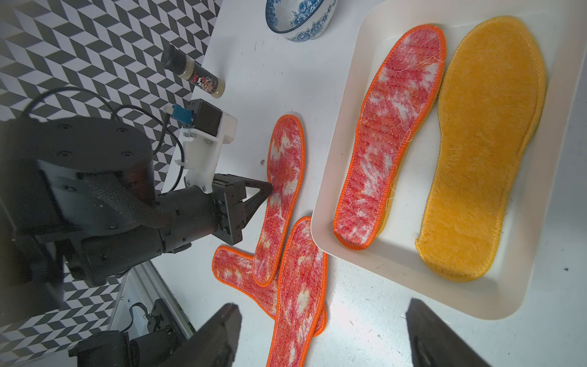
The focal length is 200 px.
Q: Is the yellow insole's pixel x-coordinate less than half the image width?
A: No
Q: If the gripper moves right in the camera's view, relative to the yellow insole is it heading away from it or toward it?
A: Toward it
